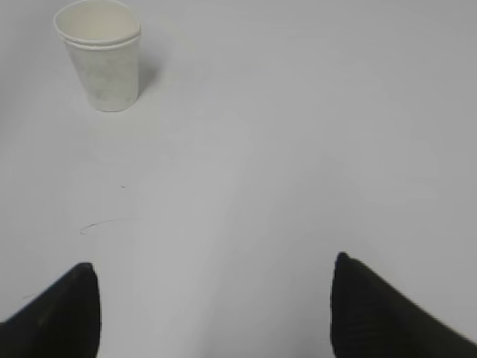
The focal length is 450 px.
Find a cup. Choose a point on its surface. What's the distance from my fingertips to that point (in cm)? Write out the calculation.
Where the fingertips would meet: pixel (216, 290), depth ≈ 12.1 cm
Cup: pixel (98, 29), depth ≈ 45.2 cm
Ahead = object depth − fingertip depth = 45.2 − 12.1 = 33.1 cm
Right of the fingertips ≈ -12.2 cm
Down from the fingertips ≈ -19.2 cm
Distance = √(ahead² + right² + down²) = √(33.1² + (-12.2)² + (-19.2)²) = 40.2 cm
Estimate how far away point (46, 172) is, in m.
0.419
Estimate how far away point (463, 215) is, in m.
0.405
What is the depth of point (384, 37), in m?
0.557
